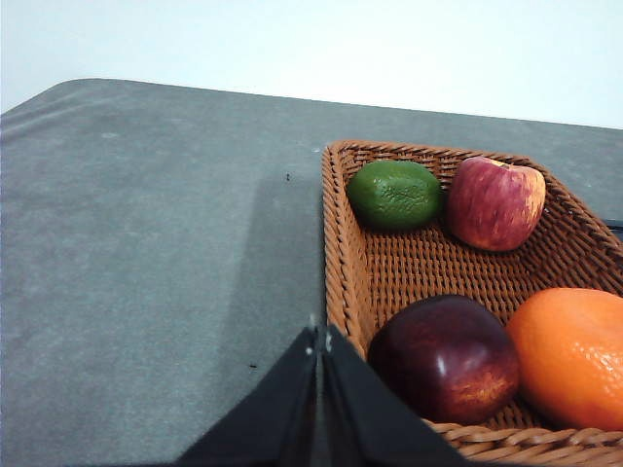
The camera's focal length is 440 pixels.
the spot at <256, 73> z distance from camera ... 684 millimetres
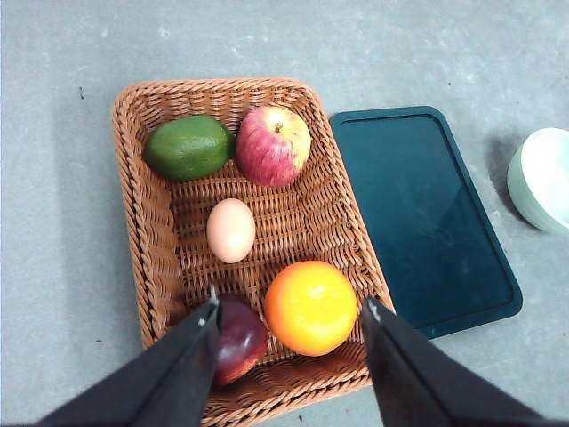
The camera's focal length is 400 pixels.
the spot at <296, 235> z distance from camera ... 409 millimetres
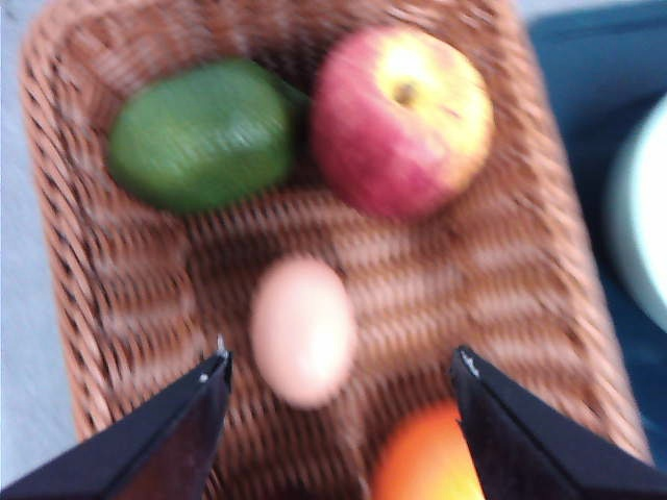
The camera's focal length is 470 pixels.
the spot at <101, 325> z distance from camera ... 173 millimetres
